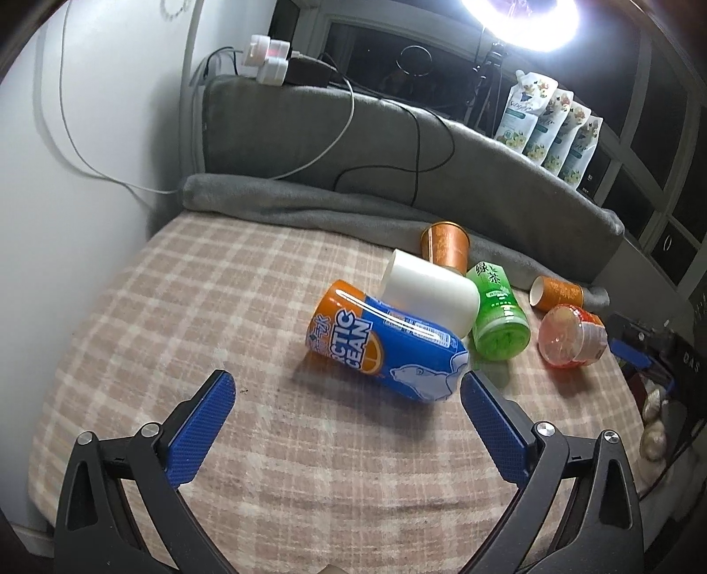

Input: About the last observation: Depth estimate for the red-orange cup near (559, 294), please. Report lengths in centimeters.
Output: 33.4 centimetres
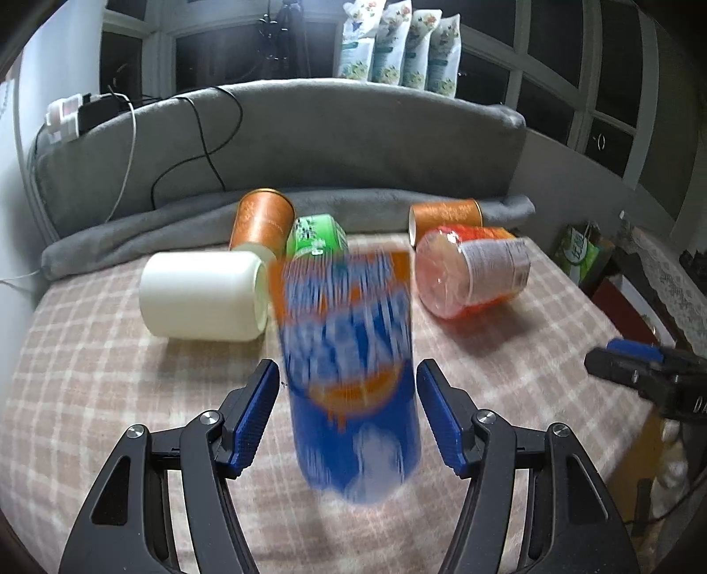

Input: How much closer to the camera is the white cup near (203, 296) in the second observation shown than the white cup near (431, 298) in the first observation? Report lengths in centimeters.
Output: 6.5 centimetres
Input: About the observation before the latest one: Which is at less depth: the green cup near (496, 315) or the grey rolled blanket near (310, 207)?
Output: the green cup
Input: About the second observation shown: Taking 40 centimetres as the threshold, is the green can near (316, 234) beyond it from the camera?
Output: no
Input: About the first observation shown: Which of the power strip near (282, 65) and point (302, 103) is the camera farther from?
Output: point (302, 103)
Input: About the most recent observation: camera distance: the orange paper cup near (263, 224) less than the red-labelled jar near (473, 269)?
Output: no
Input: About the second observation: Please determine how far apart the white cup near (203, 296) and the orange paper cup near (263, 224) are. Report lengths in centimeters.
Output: 11.2 centimetres
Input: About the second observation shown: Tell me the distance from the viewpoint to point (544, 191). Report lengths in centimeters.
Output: 44.0 centimetres
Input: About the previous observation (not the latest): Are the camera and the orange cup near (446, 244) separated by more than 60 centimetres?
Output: no
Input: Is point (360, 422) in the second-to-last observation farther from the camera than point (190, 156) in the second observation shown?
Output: no
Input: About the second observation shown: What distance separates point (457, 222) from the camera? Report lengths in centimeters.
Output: 29.5 centimetres
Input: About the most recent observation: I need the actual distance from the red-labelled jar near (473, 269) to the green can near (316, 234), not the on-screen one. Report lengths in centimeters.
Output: 13.6 centimetres
